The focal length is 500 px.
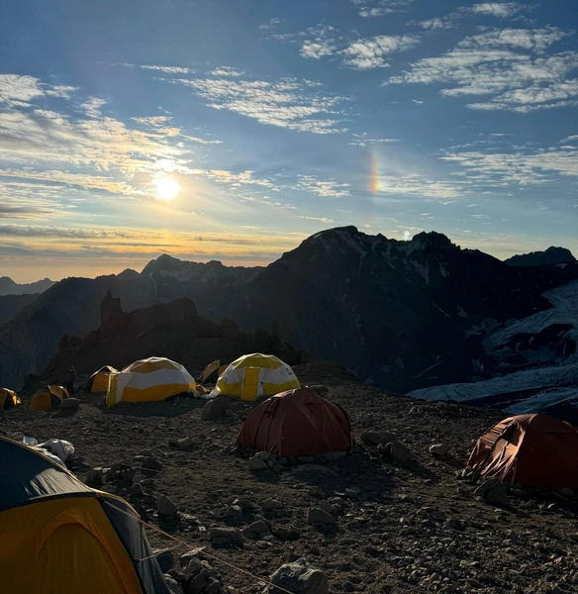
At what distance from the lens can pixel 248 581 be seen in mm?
7293

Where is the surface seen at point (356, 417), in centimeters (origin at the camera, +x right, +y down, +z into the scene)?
(258, 457, 1912)

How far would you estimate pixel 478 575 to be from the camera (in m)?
7.50

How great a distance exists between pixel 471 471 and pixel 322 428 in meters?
3.98

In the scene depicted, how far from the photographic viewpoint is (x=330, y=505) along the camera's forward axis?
986 cm

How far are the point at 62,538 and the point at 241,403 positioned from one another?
16.8 m

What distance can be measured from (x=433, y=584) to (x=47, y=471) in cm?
553

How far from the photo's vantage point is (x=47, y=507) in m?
5.59

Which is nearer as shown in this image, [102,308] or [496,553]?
[496,553]

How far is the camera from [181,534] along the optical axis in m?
8.80

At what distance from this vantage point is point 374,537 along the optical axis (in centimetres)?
879

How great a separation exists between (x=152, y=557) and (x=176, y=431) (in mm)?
12339

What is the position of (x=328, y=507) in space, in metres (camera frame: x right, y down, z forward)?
(0.76, 4.09, 9.77)

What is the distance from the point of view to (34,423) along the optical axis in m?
19.6

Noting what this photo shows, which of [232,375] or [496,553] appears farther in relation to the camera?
[232,375]

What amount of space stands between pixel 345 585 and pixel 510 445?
272 inches

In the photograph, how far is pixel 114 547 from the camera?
5.82 m

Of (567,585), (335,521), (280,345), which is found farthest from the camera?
(280,345)

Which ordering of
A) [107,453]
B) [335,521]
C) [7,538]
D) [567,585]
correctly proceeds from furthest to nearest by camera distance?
1. [107,453]
2. [335,521]
3. [567,585]
4. [7,538]

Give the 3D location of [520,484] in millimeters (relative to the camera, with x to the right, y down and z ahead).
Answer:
(5348, 4341, 11641)

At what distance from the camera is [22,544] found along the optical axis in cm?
527

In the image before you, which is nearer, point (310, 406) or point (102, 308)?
point (310, 406)

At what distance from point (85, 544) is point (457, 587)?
16.7 feet
